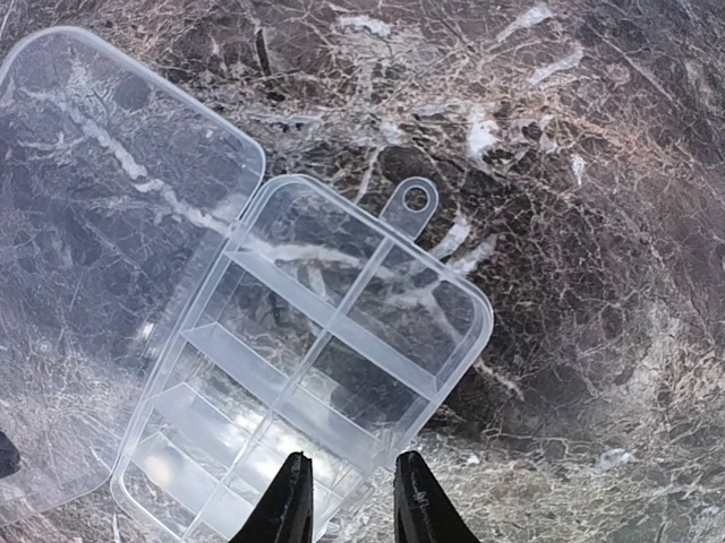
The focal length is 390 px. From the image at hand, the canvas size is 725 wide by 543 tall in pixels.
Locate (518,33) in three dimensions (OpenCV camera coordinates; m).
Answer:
(0.049, -0.071, 0.093)

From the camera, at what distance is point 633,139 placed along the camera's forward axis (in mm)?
92

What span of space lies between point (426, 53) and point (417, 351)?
86mm

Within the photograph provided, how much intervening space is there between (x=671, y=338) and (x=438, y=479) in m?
0.09

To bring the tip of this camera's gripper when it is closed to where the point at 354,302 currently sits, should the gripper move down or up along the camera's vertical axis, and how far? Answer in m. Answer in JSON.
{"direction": "up", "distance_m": 0.043}

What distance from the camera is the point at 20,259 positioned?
4.93 inches

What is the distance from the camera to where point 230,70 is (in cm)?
10.5

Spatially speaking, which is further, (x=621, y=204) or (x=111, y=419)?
(x=111, y=419)

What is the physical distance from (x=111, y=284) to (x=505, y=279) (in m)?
0.13

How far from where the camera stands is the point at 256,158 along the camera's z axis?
10.7cm

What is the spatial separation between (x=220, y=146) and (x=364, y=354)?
2.94 inches

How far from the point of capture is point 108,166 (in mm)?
114

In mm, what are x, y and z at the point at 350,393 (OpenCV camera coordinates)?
(0, 36, 112)

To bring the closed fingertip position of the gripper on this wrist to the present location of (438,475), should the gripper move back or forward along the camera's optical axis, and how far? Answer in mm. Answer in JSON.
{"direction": "forward", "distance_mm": 21}

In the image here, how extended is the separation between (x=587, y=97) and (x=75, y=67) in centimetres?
18.2

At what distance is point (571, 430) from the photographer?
10.7cm

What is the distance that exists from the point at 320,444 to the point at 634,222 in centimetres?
12.0

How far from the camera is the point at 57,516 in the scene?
0.487 ft

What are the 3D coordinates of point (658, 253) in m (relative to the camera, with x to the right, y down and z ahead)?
(0.097, -0.006, 0.096)

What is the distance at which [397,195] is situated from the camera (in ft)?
0.34

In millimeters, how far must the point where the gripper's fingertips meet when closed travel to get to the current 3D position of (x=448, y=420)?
35

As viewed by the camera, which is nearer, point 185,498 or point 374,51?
point 374,51

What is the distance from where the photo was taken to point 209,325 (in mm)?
113

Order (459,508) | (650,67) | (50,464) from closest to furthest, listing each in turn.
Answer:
1. (650,67)
2. (459,508)
3. (50,464)

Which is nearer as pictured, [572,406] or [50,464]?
[572,406]

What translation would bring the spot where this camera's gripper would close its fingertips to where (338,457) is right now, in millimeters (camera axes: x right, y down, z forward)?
(-5, 8, 23)

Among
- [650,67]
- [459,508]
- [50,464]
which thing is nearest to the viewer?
[650,67]
